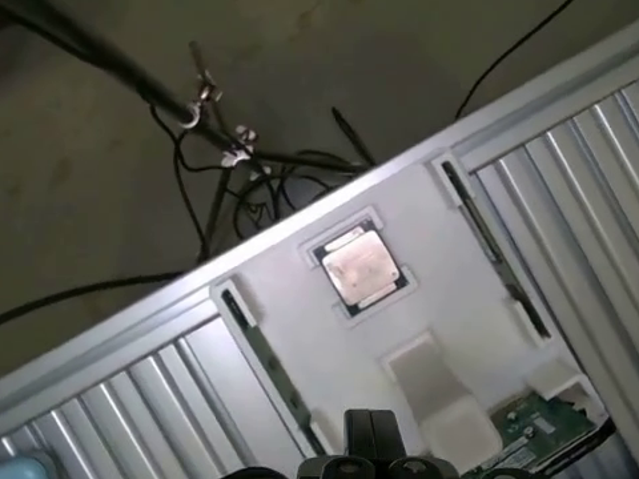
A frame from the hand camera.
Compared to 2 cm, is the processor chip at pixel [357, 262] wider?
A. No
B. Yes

B

